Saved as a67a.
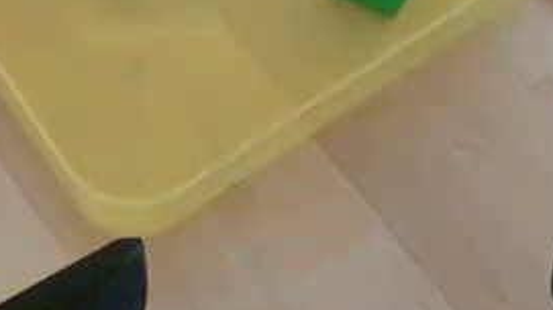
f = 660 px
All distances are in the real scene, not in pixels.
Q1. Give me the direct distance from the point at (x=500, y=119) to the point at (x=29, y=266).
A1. roughly 18.3 cm

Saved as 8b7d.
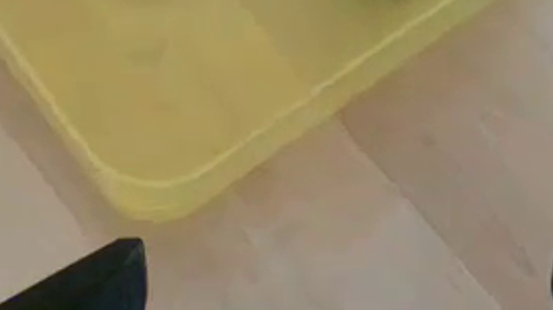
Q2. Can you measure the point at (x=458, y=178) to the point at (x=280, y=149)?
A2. roughly 6.6 cm

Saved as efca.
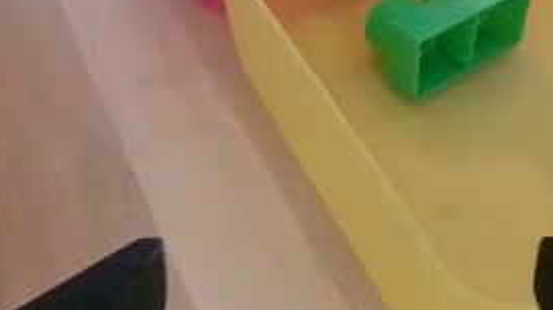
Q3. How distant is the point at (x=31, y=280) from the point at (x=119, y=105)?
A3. roughly 8.2 cm

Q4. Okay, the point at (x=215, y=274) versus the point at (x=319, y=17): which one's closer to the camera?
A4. the point at (x=215, y=274)

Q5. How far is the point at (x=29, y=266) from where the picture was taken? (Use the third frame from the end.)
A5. roughly 20.1 cm

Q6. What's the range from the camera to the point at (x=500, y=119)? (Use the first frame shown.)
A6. roughly 26.4 cm

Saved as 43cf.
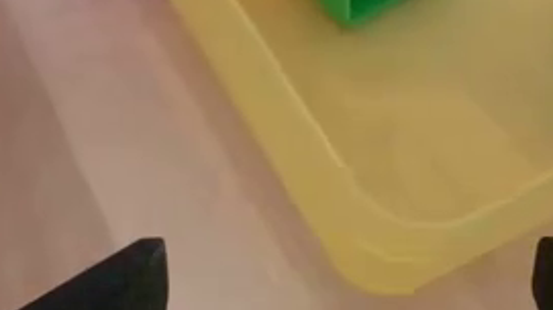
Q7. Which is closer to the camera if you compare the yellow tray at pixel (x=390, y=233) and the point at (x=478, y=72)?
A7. the yellow tray at pixel (x=390, y=233)

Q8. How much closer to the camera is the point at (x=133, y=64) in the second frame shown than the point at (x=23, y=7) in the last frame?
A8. 3.6 cm

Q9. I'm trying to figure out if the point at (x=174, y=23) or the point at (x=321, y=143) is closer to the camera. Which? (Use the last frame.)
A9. the point at (x=321, y=143)

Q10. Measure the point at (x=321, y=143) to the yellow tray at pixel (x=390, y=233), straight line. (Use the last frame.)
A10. roughly 2.6 cm

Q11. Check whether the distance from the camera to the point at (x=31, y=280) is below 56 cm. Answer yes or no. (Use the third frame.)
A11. yes

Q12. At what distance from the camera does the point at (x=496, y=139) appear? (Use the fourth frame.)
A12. roughly 23.6 cm

